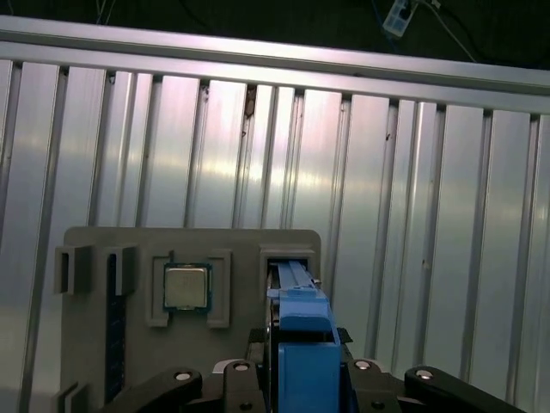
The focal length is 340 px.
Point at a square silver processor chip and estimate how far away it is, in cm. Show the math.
Pixel: (186, 283)
Opposite edges: (164, 287), (207, 287)
Size in the image = 207 - 164 = 43 px
Actual size ~ 3.3 cm
Distance = focal length * actual size / size in the image = 340 * 3.3 / 43 = 26.1 cm
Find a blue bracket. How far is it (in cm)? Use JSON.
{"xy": [308, 365], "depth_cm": 11.8}
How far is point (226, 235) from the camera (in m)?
0.271
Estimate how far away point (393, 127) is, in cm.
28.9
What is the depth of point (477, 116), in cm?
28.4
